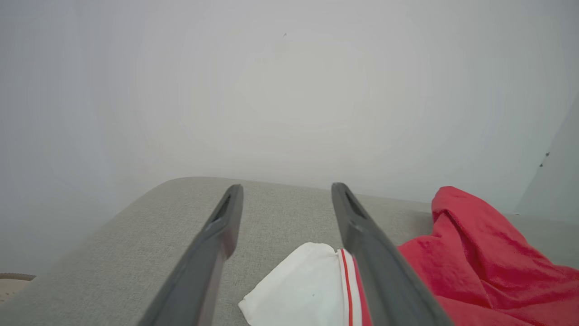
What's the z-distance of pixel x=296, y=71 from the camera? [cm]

56.6 cm

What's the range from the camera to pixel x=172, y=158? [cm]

68.3 cm

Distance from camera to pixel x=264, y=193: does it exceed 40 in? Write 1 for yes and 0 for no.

0

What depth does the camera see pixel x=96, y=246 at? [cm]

31.6 cm

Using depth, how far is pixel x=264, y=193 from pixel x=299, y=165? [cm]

21.1 cm

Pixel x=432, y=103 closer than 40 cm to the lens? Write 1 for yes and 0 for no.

0

